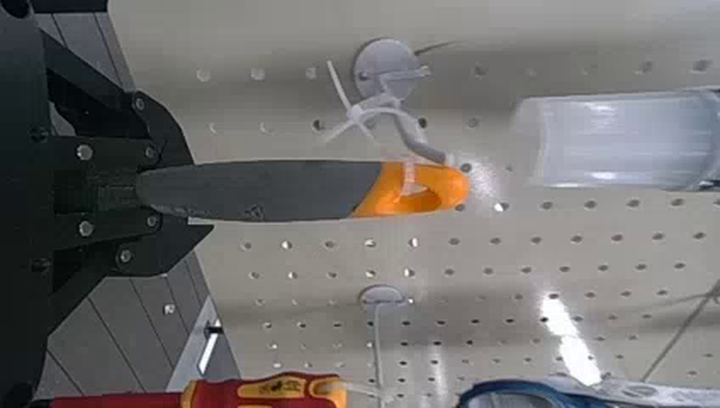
I'd like the distance from the camera to point column 663, row 310. Round it. Say it as you would aloud.
thirty centimetres
Point column 673, row 344 and point column 683, row 221: which is further from the camera?
point column 673, row 344
how far is it point column 318, row 225 to point column 673, row 344
Round it. Say it as you would aloud.
thirty-four centimetres
How far from the camera would you say point column 639, row 221 is? Round it. Say it as you would aloud.
twenty-five centimetres
Tell me if point column 418, row 276 is nearer to the camera than 20 centimetres. (Y/N)
N
What is the distance between the camera and point column 318, row 225? Round it. Say it as you would aloud.
twenty-five centimetres
